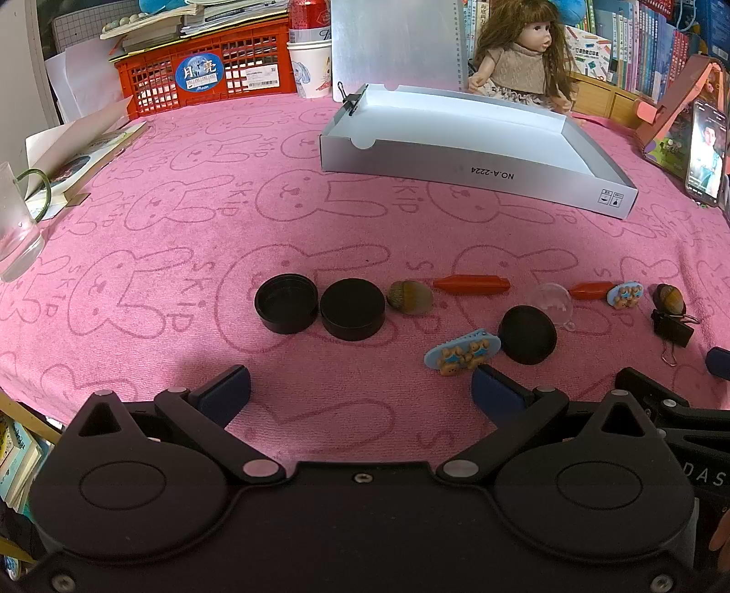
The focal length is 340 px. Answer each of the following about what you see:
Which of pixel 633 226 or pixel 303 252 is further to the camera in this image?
pixel 633 226

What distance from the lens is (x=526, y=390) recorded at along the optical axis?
3.93 inches

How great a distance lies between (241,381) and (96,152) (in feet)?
1.592

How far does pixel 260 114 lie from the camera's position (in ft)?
1.414

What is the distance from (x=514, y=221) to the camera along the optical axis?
0.798 ft

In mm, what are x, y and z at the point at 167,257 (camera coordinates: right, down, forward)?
(-140, -21, 215)

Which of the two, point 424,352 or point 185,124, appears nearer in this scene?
point 424,352

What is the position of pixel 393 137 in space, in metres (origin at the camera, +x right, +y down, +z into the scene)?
(0.033, -0.162, 0.343)

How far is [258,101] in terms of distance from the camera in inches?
19.45

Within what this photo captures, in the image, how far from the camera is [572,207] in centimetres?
26.1

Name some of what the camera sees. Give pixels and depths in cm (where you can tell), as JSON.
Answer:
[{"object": "brown acorn", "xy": [409, 298], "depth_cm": 17.5}, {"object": "grey shallow box", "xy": [466, 158], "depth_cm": 25.5}, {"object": "doll", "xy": [523, 59], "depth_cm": 41.9}, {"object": "glass", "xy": [14, 224]}, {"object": "blue bear clip", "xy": [463, 352], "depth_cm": 15.3}, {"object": "orange peg", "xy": [471, 285], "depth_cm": 18.7}]

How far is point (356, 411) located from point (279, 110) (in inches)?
17.53

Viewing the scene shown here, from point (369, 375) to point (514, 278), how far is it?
4.41 inches

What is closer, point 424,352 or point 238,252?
point 424,352

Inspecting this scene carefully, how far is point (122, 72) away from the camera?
0.454 meters

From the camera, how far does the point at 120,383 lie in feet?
0.484

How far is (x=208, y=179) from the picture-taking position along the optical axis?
29.1cm

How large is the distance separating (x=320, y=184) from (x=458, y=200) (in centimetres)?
11.5
